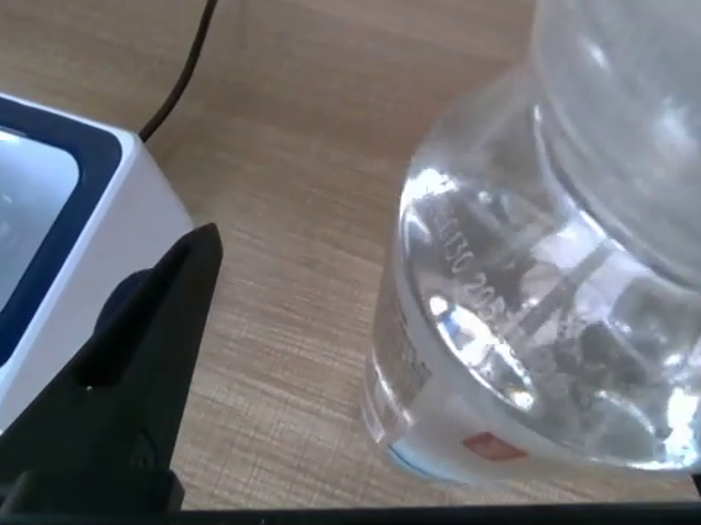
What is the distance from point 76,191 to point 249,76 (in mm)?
139

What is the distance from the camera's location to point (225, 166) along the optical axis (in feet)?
0.803

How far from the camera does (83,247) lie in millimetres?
160

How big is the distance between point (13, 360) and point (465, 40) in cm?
27.3

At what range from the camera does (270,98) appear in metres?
0.264

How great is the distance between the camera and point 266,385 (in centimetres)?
19.9

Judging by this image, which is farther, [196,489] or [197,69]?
[197,69]

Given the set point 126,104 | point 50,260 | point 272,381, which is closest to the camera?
point 50,260

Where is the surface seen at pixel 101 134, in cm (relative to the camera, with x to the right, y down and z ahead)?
(-8.8, -4.5, 17.0)

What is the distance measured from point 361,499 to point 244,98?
0.209 m

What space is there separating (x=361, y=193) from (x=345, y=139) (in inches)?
1.37

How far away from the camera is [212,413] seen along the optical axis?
0.637 ft

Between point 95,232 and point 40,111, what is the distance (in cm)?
5.2

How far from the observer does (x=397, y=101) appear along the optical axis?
263 mm

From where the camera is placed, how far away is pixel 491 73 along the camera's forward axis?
10.73 inches

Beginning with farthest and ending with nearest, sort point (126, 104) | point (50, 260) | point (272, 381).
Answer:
point (126, 104) > point (272, 381) > point (50, 260)

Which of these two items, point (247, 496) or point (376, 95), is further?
point (376, 95)

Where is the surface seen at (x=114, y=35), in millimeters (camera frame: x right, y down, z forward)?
(-139, -135, 284)

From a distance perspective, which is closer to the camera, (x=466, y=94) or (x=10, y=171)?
(x=10, y=171)

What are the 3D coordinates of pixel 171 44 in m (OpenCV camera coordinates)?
(-0.105, -0.128, 0.281)

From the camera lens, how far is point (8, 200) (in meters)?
0.163

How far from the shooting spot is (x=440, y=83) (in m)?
0.268

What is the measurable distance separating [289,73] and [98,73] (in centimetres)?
10.8
